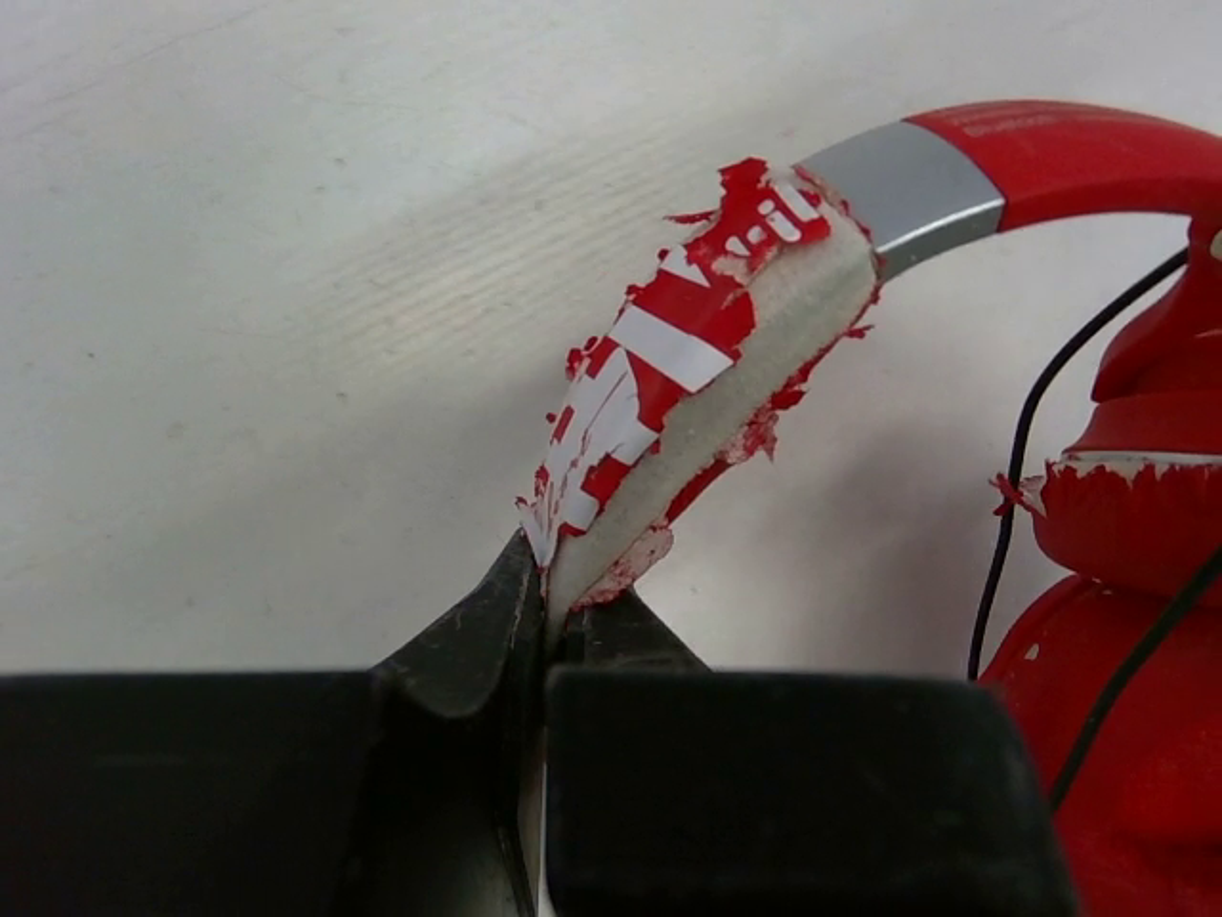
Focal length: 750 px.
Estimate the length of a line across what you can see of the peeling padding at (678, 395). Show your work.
Actual size ≈ 2.4 cm
Edges: (605, 337), (751, 454)
Apparent size = √((751 - 605)² + (454 - 337)²) = 187 px
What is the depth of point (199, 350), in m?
0.182
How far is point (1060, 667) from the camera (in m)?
0.156
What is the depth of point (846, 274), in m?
0.081
